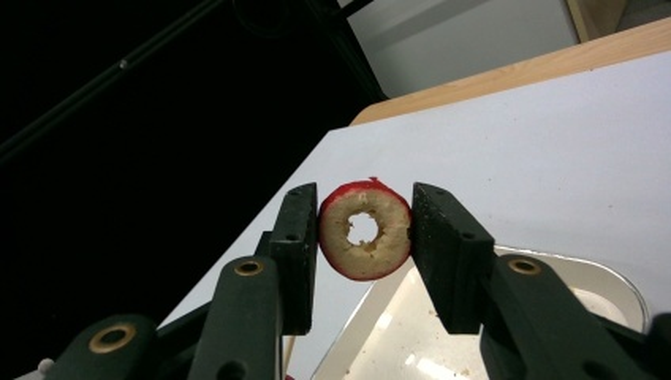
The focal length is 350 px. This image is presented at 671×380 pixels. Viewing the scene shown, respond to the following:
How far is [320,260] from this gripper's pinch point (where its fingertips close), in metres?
0.248

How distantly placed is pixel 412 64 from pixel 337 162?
1277mm

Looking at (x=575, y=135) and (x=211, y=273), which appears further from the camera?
(x=211, y=273)

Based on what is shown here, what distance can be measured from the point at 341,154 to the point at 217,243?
0.834 meters

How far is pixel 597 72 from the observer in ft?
0.966

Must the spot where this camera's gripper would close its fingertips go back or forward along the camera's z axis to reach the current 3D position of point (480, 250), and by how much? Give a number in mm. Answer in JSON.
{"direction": "back", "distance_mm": 45}

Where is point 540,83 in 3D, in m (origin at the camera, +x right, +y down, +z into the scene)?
(0.202, -0.104, 0.335)

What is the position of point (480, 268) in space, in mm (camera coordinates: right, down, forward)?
(29, 16, 69)

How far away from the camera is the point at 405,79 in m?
1.676

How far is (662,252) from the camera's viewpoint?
0.558ft

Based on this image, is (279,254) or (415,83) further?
(415,83)

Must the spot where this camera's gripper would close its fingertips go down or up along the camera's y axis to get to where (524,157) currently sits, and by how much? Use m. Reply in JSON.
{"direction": "up", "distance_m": 0.032}

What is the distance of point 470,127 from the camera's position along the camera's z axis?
0.353m

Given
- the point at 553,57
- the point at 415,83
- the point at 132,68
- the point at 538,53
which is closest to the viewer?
the point at 553,57

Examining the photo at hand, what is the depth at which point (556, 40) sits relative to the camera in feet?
3.937

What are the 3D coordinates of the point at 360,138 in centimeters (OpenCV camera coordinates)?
(3.8, -7.7, 51.9)

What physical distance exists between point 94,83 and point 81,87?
34mm

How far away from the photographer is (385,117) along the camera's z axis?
0.542 m

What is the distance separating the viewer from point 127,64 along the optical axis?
3.334ft

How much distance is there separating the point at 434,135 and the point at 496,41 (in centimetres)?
118.1

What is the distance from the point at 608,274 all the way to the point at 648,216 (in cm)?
5.5

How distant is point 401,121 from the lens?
46.9cm

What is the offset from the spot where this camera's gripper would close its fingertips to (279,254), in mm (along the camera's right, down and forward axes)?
(-20, 6, -43)

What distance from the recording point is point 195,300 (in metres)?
0.465

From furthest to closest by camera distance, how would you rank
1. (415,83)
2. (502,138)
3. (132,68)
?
(415,83) > (132,68) > (502,138)

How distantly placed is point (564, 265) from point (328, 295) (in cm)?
18.5

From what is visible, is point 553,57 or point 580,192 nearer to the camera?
point 580,192
